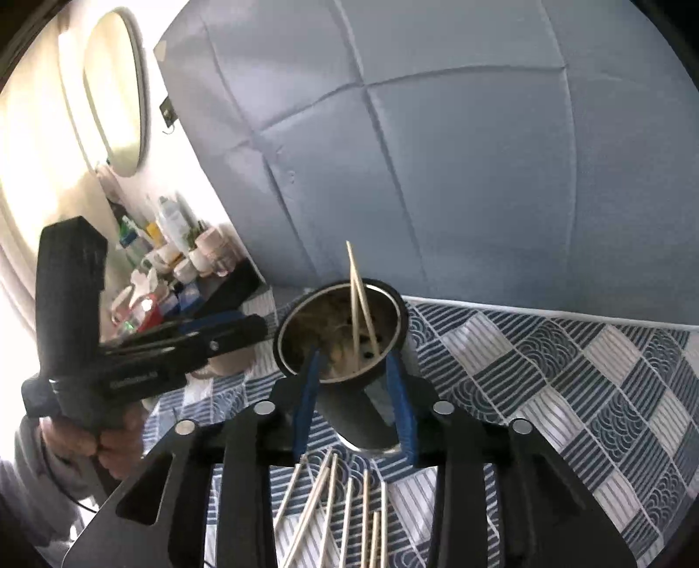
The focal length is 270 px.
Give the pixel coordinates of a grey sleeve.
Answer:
[26,476]

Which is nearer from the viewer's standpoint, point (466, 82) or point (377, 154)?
point (466, 82)

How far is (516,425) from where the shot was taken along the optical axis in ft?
0.207

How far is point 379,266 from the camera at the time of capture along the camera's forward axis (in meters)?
0.408

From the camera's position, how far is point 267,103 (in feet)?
0.940

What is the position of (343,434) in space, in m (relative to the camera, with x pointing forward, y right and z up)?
(0.236, -0.005, -0.142)

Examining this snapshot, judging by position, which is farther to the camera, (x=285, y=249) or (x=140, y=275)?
(x=140, y=275)

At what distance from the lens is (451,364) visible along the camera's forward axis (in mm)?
310

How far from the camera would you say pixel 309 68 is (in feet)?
0.756

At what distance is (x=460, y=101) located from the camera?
194 mm

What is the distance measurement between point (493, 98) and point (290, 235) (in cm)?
38.0

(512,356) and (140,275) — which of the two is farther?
(140,275)

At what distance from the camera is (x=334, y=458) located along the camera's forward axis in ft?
0.854

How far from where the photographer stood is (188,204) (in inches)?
22.07

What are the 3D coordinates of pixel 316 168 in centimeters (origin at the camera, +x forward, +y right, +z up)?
(33.4, -4.2, 16.1)

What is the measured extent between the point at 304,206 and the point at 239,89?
215 millimetres

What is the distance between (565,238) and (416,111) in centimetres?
21.6

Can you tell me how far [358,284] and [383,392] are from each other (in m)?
0.091
